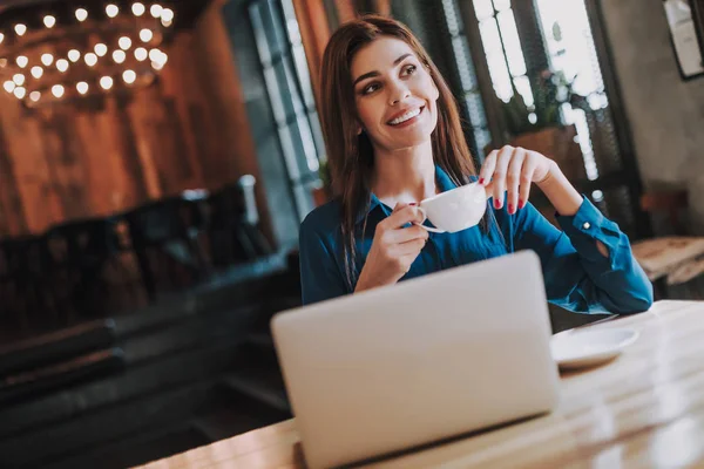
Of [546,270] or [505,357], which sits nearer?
[505,357]

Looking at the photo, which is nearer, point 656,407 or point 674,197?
point 656,407

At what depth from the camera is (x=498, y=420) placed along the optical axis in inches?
34.0

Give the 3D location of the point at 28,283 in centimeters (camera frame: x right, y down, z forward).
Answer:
(-321, 48, 795)

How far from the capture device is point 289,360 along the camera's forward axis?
31.9 inches

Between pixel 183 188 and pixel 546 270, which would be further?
pixel 183 188

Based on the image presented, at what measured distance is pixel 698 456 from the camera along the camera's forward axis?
689mm

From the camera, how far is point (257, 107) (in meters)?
9.12

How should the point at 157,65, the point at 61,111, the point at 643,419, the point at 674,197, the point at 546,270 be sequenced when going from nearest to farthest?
the point at 643,419
the point at 546,270
the point at 674,197
the point at 157,65
the point at 61,111

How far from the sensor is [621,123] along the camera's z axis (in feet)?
12.9

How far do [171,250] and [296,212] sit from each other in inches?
59.5

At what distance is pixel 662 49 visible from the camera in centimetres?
355

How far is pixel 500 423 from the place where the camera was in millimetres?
869

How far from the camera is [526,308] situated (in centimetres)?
83

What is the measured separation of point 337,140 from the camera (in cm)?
152

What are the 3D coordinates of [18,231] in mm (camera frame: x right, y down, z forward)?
(-3880, -34, 9297)

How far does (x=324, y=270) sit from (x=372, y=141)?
27 cm

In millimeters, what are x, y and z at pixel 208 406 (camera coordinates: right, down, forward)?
(-998, 1194, 5555)

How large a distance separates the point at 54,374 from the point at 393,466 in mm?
5175

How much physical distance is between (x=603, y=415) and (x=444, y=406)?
0.56 ft

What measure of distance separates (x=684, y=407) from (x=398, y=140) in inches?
29.9

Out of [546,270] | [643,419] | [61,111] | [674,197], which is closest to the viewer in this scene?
[643,419]

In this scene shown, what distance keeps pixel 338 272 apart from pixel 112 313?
5.93 m
